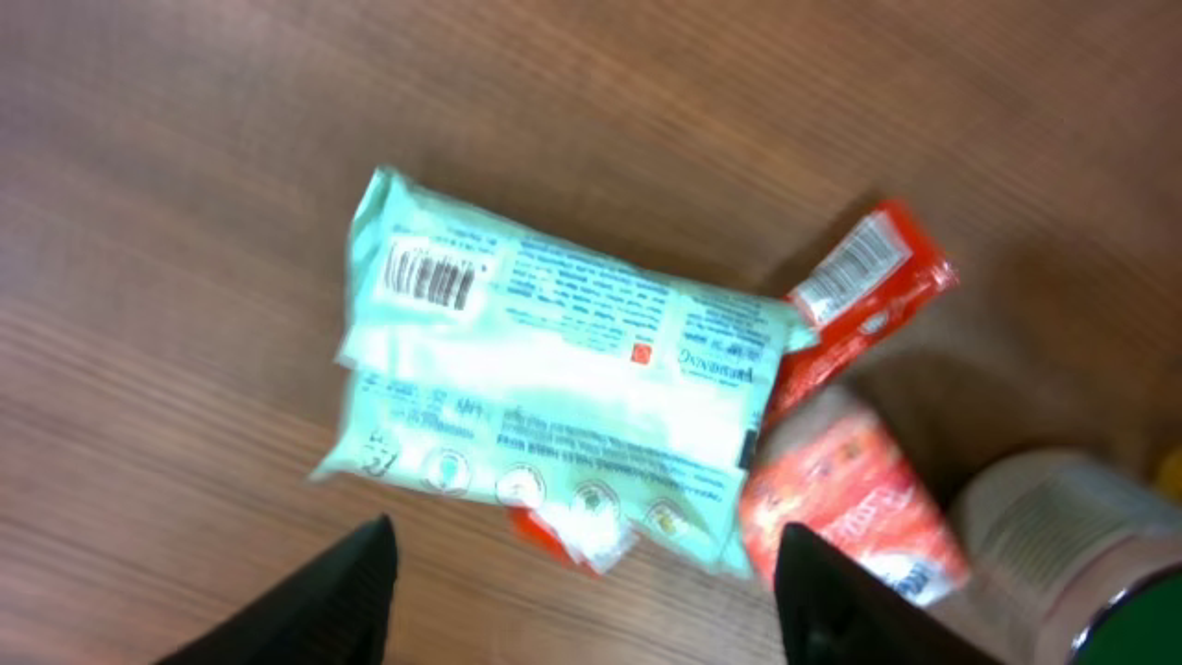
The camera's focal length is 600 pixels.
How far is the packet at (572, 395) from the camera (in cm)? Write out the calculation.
Actual size ≈ 11.1 cm
Endpoints: (347, 321), (748, 454)
Size in the image = √((748 − 347)² + (454 − 321)²) = 422 px
Distance from the camera = focal length × actual size ÷ size in the image = 600 × 11.1 ÷ 422 = 15.8 cm
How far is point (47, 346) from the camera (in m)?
0.182
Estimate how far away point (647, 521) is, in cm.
15.9
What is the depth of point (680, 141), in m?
0.170
